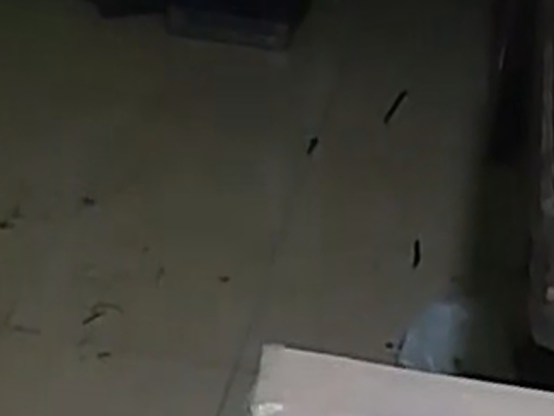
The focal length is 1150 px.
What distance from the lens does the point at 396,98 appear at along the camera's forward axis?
111.58 inches

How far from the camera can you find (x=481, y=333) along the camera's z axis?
183.0cm

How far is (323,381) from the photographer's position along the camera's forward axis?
78.8 cm

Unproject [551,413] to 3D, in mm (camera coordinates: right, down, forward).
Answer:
(187, 140, 774)

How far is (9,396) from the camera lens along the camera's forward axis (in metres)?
1.869

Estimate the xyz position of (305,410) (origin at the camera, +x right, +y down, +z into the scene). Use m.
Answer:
(0.020, 0.135, 0.771)

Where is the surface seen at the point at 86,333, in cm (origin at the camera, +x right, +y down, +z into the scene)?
(-33.0, 21.7, 200.9)

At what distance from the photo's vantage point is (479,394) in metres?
0.790

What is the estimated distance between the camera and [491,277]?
1.799m

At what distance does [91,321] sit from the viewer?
203.0 cm

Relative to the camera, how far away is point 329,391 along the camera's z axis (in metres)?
0.781

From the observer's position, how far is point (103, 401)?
75.15 inches
